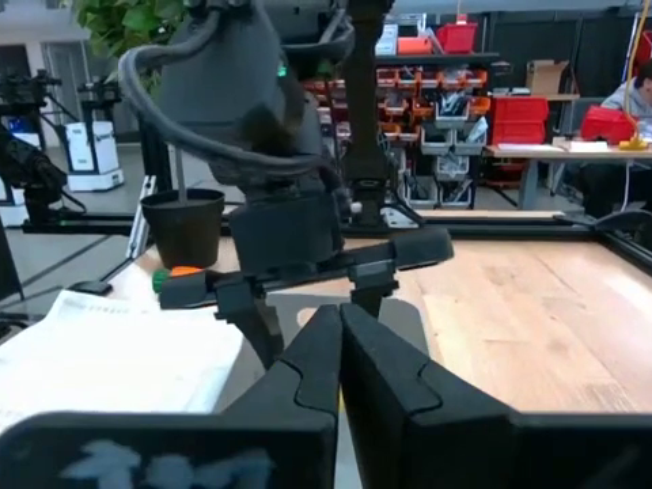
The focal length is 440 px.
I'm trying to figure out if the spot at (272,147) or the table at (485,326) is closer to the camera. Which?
The spot at (272,147), I think.
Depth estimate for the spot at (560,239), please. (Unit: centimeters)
The spot at (560,239) sits about 72.8 cm away.
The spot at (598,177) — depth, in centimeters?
The spot at (598,177) sits about 242.7 cm away.
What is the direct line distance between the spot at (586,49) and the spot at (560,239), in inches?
142.9 in
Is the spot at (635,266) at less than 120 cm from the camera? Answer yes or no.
yes
